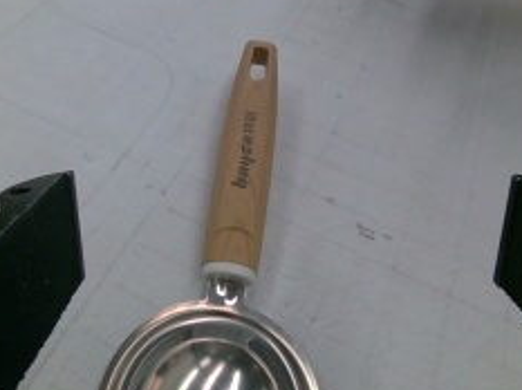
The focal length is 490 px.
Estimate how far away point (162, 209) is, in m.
0.207
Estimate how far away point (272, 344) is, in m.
0.177
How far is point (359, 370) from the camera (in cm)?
17.6
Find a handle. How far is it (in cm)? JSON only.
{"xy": [247, 137], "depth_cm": 20.7}
